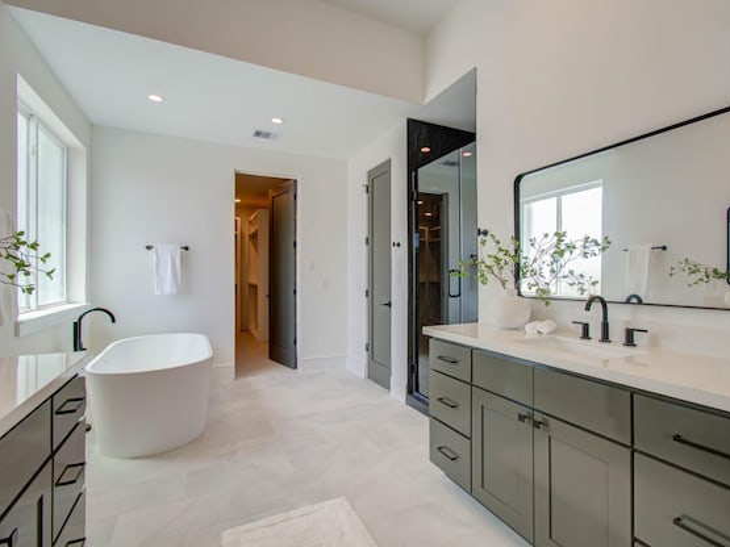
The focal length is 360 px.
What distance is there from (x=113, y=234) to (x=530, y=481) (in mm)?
4211

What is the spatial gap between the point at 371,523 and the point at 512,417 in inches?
34.9

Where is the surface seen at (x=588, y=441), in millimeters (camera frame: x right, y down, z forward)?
(795, 595, 1244)

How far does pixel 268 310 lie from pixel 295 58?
380 centimetres

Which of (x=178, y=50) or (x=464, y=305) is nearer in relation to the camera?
(x=178, y=50)

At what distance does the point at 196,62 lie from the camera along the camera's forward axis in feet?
8.39

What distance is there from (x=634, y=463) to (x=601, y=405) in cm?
18

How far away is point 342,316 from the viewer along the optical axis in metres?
4.77

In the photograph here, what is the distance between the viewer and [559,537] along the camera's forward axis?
52.7 inches

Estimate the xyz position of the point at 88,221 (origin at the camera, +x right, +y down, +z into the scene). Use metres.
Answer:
(-2.72, -0.51, 3.64)

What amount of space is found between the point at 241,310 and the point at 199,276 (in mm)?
4302

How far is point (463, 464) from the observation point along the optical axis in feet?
6.11

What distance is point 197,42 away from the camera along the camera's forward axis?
7.92 ft

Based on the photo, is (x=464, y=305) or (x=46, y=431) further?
(x=464, y=305)

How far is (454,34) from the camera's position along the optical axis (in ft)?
9.11

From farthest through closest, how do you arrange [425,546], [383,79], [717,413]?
[383,79]
[425,546]
[717,413]

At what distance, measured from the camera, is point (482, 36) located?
2.50 meters

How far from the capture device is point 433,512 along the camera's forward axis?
72.8 inches

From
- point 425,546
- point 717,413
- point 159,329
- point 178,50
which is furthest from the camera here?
point 159,329

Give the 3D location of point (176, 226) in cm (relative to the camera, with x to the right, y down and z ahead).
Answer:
(-207, -52, 404)

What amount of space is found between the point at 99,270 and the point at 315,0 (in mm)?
3242

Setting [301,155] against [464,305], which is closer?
[464,305]

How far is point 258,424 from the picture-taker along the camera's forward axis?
9.75ft
